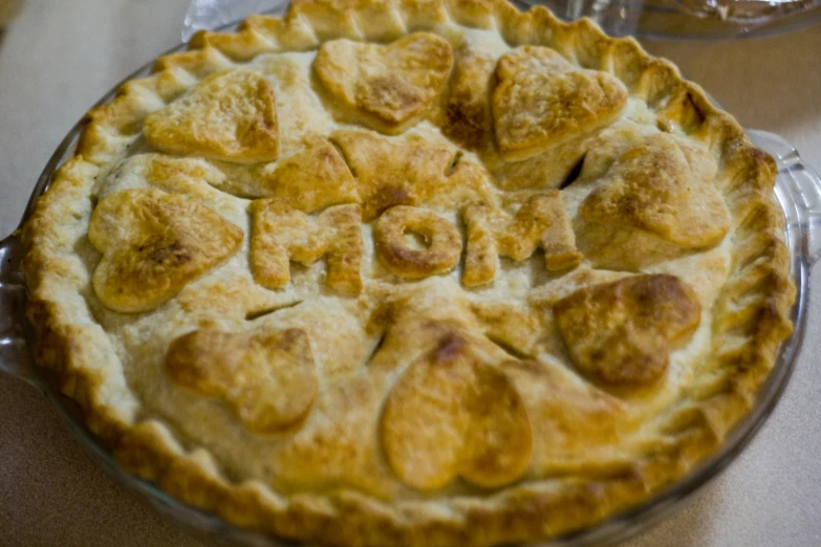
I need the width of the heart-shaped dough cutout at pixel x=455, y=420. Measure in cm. 4.8
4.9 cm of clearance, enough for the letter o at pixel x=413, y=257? yes
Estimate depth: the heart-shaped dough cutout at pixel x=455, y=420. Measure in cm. 35.0
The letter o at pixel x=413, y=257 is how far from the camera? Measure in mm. 398
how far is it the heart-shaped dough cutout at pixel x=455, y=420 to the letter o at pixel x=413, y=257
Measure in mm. 72
